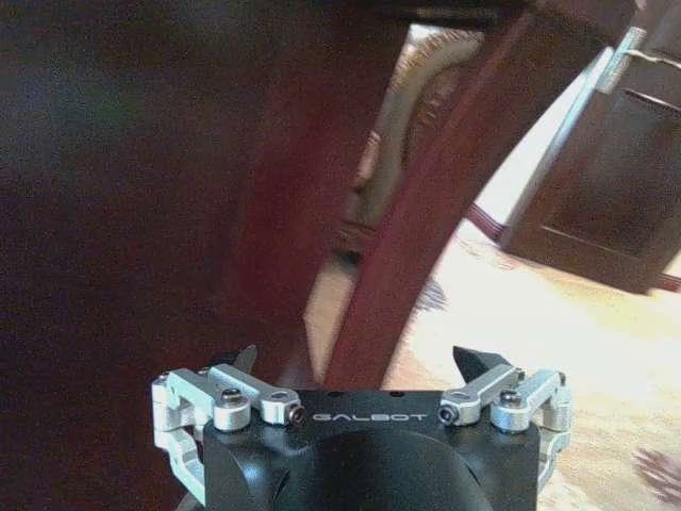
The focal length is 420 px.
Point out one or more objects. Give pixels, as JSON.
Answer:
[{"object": "curved table leg", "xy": [426, 213]}]

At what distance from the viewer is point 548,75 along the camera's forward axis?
28.4 centimetres
